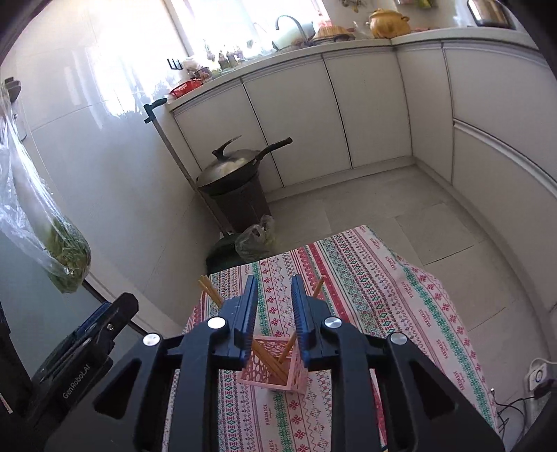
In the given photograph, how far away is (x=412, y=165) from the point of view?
1.072m

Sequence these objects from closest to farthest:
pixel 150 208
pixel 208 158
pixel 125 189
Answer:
pixel 125 189
pixel 150 208
pixel 208 158

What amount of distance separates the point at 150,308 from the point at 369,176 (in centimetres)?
122.6

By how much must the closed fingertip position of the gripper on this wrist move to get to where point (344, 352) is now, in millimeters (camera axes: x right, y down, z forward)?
(25, 10, -61)

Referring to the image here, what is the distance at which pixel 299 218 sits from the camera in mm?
1081

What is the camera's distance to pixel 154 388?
50 mm

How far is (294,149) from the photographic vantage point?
3.428 feet

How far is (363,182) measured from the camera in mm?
1126

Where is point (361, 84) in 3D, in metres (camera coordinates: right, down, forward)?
(0.418, -0.708, 0.803)

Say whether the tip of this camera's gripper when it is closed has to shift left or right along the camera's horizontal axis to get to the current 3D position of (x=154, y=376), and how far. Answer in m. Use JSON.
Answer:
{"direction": "left", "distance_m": 0.044}

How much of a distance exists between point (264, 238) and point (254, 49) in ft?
4.423

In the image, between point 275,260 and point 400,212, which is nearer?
point 275,260

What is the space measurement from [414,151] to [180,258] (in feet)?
4.321

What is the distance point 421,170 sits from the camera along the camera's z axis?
102.1cm

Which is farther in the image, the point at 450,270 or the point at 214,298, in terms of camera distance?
the point at 450,270

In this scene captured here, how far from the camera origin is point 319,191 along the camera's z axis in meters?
1.203

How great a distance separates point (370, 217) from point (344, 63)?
75.5 cm

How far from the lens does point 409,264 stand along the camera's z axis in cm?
39.3

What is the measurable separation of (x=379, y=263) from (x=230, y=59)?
5.219ft

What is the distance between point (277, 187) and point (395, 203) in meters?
0.639

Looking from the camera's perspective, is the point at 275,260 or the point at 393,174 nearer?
the point at 275,260

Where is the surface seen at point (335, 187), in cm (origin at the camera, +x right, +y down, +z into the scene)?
(34.7, -24.4, 118.4)

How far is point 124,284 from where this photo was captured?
0.387 metres

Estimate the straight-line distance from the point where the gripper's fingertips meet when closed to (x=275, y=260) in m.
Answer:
0.397

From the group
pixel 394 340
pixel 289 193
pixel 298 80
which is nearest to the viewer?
pixel 394 340

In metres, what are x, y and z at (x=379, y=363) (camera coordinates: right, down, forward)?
(0.043, 0.055, 0.068)

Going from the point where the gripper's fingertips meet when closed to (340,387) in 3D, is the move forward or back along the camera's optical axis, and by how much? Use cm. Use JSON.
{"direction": "back", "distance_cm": 7.4}
